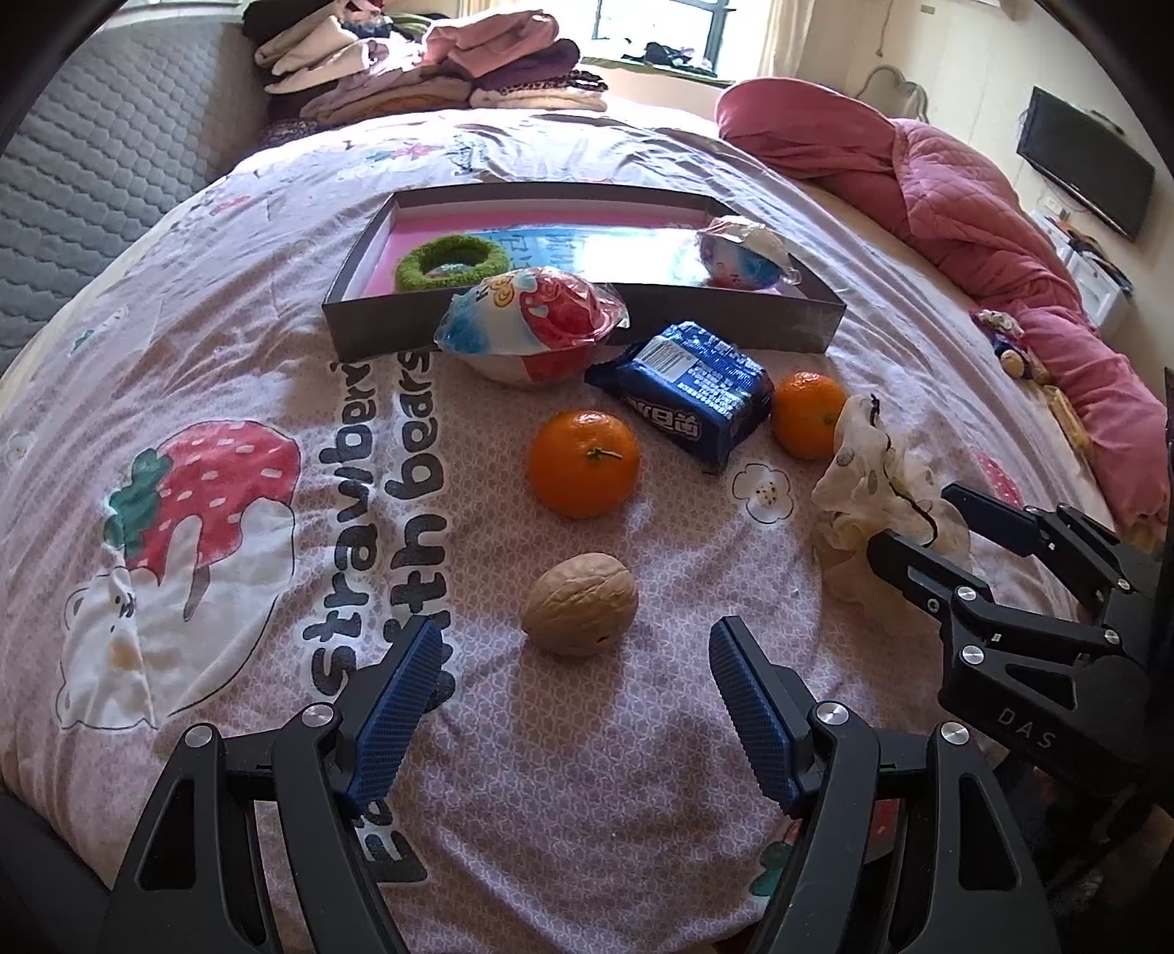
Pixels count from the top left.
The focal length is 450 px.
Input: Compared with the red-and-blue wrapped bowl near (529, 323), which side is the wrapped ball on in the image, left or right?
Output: right
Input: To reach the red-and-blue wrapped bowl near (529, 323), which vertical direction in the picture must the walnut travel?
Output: up
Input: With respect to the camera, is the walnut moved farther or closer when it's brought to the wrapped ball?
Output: farther
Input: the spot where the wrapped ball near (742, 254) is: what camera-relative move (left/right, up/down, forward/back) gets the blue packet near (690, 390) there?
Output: right 57 mm / up 110 mm / forward 65 mm
